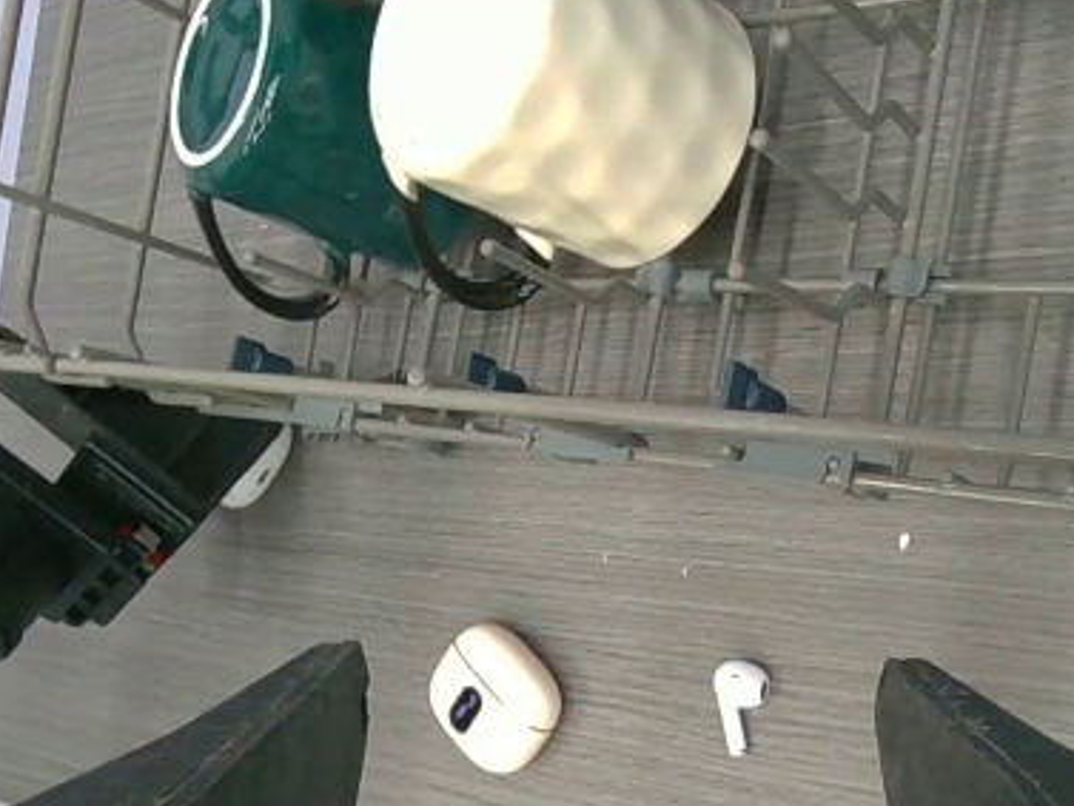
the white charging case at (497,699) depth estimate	0.404 meters
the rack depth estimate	0.339 meters
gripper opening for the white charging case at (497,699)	0.051 meters
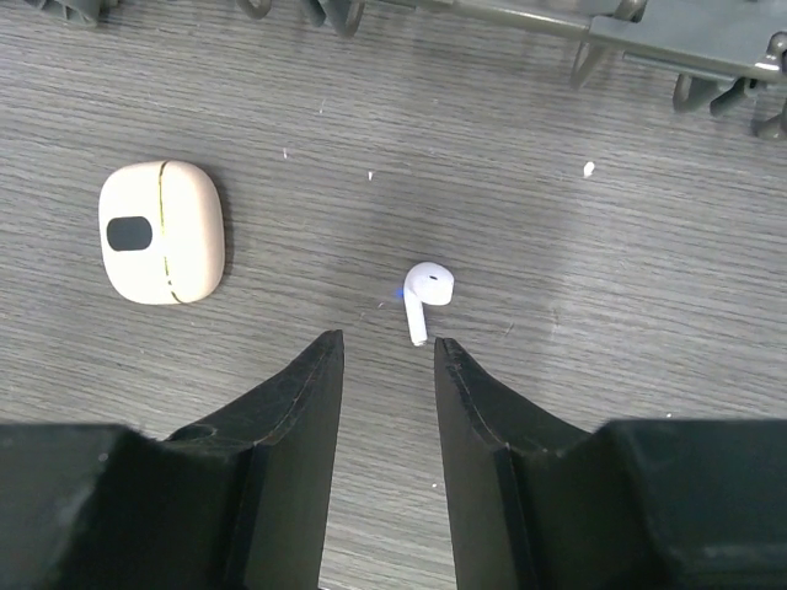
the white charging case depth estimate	0.170 meters
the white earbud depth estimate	0.172 meters
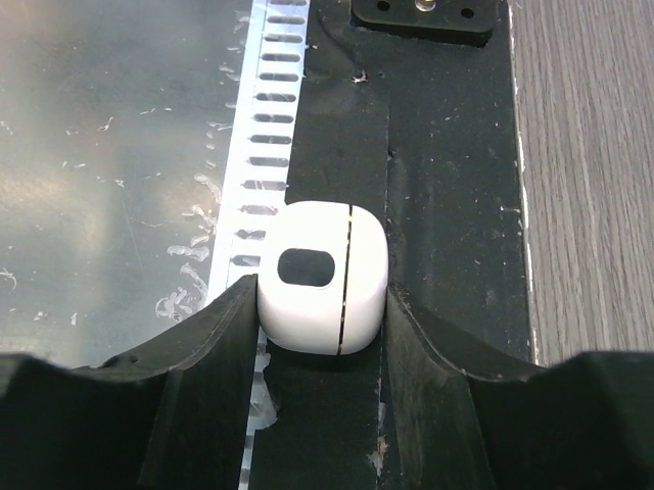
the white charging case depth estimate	0.133 meters
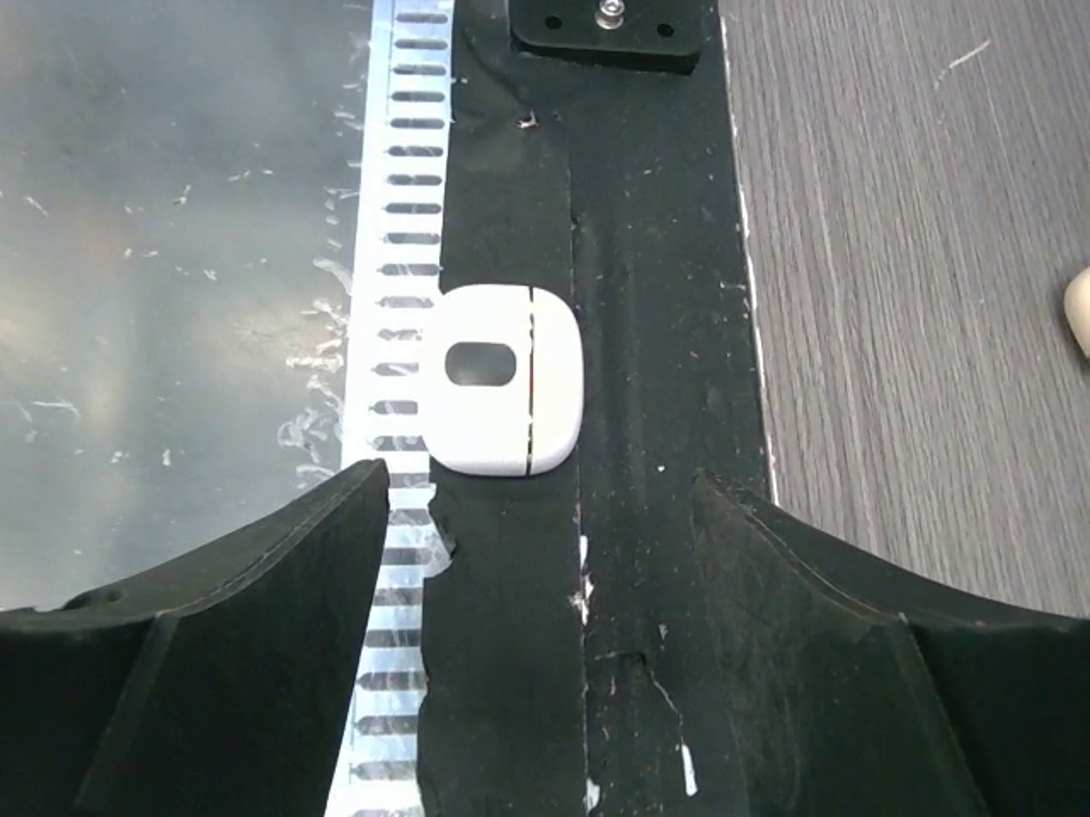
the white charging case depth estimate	0.174 meters
